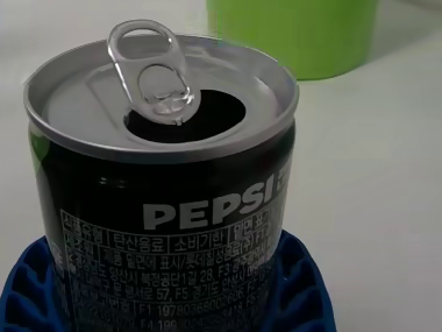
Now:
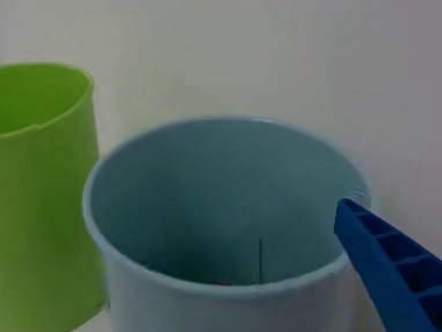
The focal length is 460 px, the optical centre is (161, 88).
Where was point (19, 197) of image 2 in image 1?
out of view
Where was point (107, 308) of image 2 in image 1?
[378, 61]
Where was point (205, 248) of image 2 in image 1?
out of view
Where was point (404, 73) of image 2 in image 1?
out of view
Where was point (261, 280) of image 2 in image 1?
out of view
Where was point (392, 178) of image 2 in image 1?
out of view
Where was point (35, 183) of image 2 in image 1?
out of view
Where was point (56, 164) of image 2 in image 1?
out of view
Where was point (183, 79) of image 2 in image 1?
out of view
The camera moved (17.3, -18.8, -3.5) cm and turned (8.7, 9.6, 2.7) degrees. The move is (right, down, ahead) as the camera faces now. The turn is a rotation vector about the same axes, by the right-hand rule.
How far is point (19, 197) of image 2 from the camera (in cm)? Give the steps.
In image 1: out of view, so can't triangulate
Depth by eye ≈ 36.3 cm
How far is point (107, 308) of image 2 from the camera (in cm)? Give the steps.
In image 1: (378, 61)
Lens distortion: small
Corrected for the turn = (378, 61) rotated by (-8.7, -9.6, -2.7) degrees = (290, 123)
Parallax in y = 123 - 308 = -185 px
Pixels from centre = 123 - 88 = 35 px
Depth = (focal length · move down - pixels from centre · move ahead) / parallax = (460 · (-18.8) - 35 · (-3.5)) / (-185) = (-8648 - (-122.5)) / (-185) = -8525.5 / (-185) = 46.1 cm
